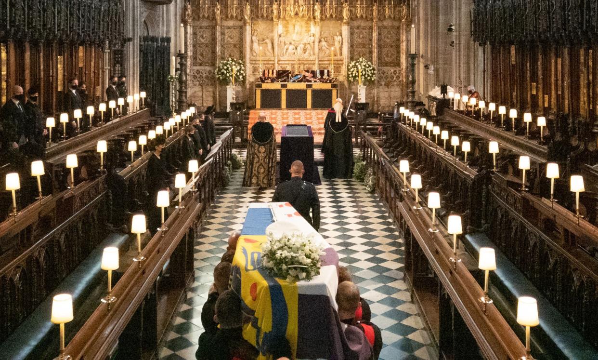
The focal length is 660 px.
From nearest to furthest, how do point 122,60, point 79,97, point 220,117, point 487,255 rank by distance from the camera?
point 487,255 < point 79,97 < point 122,60 < point 220,117

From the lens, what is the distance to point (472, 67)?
70.0ft

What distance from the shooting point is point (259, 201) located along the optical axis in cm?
1368

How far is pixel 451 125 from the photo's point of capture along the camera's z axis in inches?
576

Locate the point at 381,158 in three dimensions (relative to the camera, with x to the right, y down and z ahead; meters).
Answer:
(1.72, -0.45, 13.72)

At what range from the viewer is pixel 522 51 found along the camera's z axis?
17.9 metres

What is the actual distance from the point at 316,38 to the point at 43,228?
68.8 feet

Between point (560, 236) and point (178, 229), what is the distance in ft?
13.8

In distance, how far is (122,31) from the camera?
1950cm

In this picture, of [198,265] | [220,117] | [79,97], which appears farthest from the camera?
[220,117]

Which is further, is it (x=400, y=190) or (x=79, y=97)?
(x=79, y=97)

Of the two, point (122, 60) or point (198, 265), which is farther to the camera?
point (122, 60)

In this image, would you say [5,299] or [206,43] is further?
[206,43]

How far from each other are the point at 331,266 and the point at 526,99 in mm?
14406

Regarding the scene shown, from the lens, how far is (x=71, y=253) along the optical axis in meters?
7.71

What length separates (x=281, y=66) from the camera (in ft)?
88.8

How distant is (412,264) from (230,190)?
739 centimetres

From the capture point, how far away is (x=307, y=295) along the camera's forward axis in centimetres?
452

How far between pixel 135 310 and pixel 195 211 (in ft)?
11.1

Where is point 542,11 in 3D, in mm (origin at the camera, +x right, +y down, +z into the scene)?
(5366, -3705, 14461)

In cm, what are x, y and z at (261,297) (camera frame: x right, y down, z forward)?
(-26, 81, 452)

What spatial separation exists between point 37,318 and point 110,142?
6219 millimetres

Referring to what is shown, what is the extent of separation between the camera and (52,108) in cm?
1658
